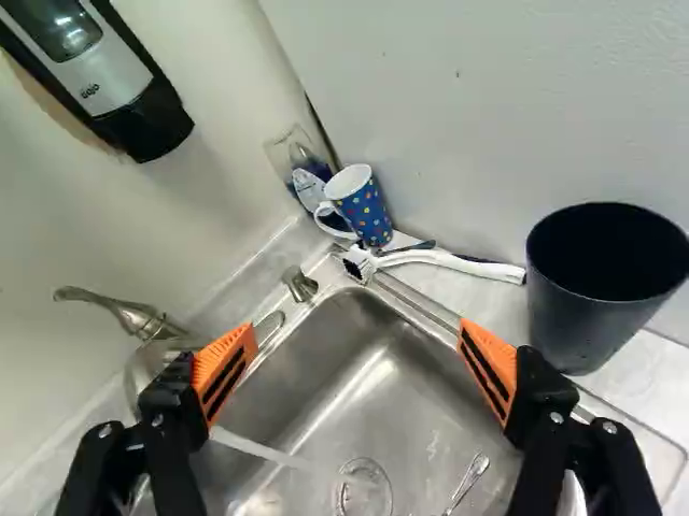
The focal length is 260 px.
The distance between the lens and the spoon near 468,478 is 40.1 cm.
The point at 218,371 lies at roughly 13.2 cm from the camera.
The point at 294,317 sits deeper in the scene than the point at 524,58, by 31.1 cm.
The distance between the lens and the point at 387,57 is 26.3 cm.
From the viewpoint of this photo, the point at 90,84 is 25.6 cm away.
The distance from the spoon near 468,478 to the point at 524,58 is 53.6 cm.
